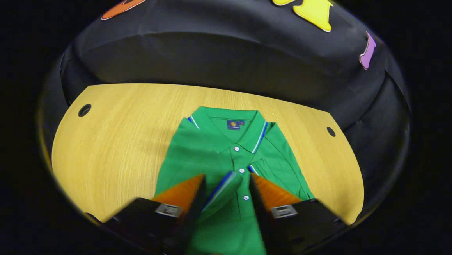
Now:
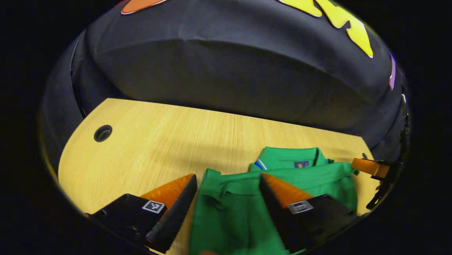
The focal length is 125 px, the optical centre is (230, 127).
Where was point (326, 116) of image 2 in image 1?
[275, 84]
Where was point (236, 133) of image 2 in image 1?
[179, 99]
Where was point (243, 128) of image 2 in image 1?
[186, 95]
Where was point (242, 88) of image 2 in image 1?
[187, 64]
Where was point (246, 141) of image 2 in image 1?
[186, 103]
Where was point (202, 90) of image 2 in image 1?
[158, 70]
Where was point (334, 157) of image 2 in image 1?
[280, 121]
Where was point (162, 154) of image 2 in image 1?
[125, 116]
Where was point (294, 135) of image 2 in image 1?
[235, 100]
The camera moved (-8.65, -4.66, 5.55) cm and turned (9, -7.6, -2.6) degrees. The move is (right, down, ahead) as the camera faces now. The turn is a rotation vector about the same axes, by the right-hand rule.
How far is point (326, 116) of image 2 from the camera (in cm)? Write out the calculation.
Match in image 1: (275, 84)
Lens distortion: too large to triangulate
Depth by eye ≈ 27.0 cm
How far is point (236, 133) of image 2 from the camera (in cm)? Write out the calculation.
Match in image 1: (179, 99)
Lens distortion: too large to triangulate
Depth by eye ≈ 22.2 cm
